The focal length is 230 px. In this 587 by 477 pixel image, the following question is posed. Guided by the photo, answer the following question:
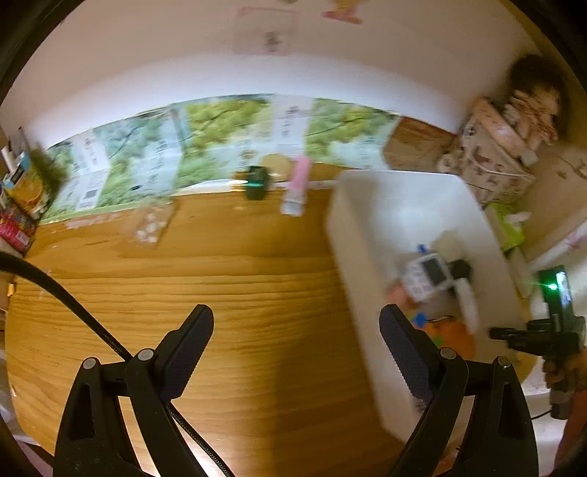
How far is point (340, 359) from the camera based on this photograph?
0.223 meters

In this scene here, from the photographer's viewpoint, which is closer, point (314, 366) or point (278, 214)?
point (314, 366)

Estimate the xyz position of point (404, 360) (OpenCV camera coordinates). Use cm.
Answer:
(4.5, 4.8, 7.6)

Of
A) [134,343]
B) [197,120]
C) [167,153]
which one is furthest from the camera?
[167,153]

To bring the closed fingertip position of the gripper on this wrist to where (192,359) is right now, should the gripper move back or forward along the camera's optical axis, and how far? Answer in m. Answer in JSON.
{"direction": "back", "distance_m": 0.052}

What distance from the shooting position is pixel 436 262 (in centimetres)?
26.9

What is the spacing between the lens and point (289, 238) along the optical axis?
0.283m

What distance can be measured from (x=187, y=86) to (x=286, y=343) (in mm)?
348

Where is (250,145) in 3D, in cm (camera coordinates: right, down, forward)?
(-7.4, -16.8, 34.8)

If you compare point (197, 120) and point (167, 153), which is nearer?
point (197, 120)

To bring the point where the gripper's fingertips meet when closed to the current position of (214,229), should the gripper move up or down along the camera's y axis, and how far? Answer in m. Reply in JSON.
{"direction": "up", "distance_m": 0.055}

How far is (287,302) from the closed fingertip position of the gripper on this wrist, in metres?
0.119

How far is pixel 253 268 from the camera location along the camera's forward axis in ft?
0.849

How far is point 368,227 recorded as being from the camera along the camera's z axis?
0.997ft

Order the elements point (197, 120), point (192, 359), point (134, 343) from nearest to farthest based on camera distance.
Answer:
point (192, 359) → point (134, 343) → point (197, 120)

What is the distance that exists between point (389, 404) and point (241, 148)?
0.410 metres

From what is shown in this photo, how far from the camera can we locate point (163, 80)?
8.07 inches

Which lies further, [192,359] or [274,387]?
[274,387]

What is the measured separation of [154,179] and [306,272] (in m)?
0.273

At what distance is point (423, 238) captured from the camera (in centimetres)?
31.3

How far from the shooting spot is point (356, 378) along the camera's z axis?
21.4 cm

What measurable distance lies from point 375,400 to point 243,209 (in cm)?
29.2

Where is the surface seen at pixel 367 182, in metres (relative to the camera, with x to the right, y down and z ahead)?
(0.088, -0.075, 0.253)

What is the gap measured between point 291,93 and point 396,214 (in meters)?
0.239

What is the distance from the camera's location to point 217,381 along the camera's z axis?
7.64 inches

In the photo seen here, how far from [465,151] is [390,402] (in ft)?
1.436

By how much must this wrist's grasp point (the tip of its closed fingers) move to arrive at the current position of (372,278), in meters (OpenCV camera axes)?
(0.069, -0.006, 0.055)
